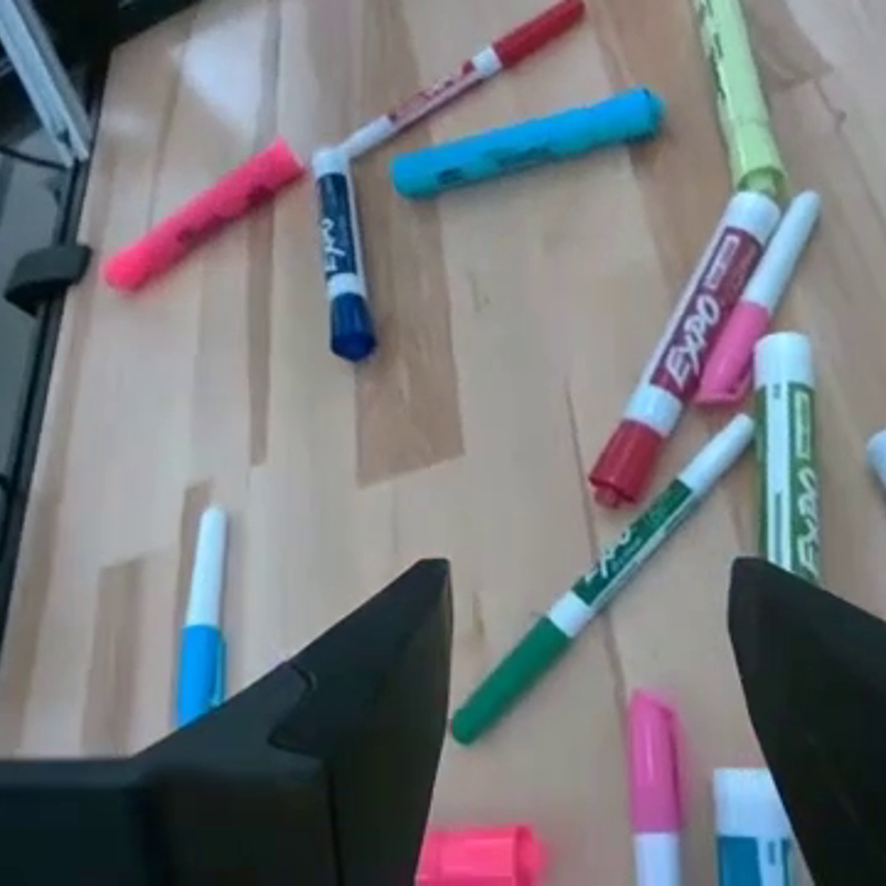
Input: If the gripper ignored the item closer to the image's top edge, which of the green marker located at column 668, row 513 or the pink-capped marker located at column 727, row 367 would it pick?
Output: the green marker
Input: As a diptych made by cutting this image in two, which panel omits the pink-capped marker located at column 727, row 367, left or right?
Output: left
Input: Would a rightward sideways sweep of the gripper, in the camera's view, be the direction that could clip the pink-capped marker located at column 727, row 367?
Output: yes
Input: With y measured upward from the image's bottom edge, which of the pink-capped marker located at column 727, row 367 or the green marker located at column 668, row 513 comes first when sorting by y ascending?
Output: the green marker
